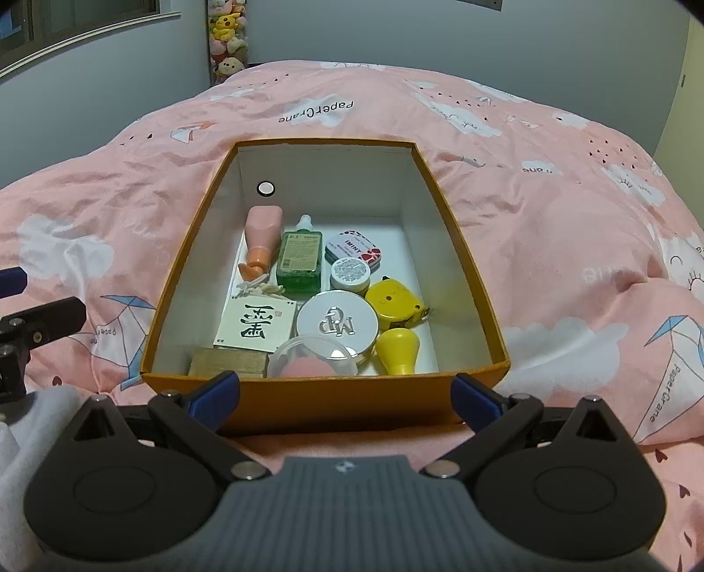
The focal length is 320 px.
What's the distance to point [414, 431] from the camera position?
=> 8.5 inches.
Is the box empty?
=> No, the box holds several small items.
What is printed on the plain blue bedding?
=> The bedding is not plain blue; it is pink with printed clouds, paper cranes and lettering.
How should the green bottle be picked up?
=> Grip it gently around its body and keep it upright, avoiding pressure on the nozzle.
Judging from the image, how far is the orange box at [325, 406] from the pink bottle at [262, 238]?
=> 8.6 inches.
